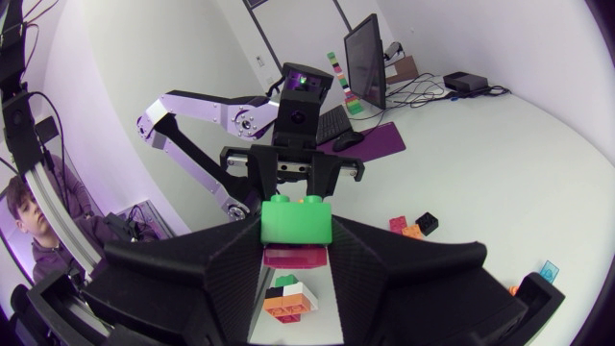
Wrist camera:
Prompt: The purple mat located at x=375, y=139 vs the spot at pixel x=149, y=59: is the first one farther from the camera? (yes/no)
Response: no

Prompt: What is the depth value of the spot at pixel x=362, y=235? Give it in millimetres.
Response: The camera is 67 millimetres from the spot at pixel x=362, y=235.

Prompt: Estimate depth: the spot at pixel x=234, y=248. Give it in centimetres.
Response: Estimated at 6.3 centimetres.

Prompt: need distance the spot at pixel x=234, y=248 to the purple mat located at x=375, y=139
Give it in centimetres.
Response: Around 72.9 centimetres, point to point.

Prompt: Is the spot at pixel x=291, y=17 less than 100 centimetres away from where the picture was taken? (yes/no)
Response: no

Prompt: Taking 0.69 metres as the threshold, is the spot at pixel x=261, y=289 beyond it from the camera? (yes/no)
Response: no

